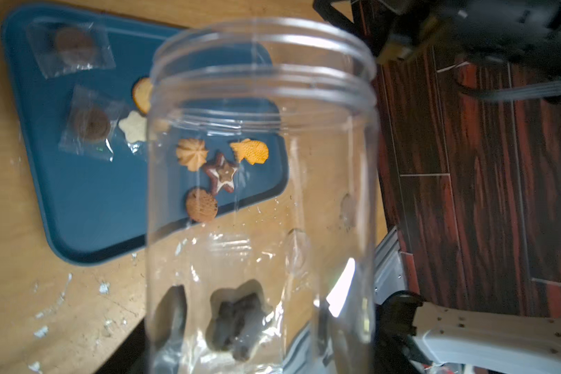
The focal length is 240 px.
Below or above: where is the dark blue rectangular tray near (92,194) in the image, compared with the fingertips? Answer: In the image, the dark blue rectangular tray near (92,194) is above the fingertips.
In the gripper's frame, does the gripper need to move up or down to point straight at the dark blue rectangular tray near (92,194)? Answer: To aim directly at the dark blue rectangular tray near (92,194), the end effector must shift, in its own frame, down.
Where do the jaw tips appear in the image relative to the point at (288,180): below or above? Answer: In the image, the jaw tips are below the point at (288,180).
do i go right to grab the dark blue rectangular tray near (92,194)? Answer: no
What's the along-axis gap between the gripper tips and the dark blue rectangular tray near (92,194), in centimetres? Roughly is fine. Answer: The gripper's remaining advance to be level with the dark blue rectangular tray near (92,194) is 13 centimetres.
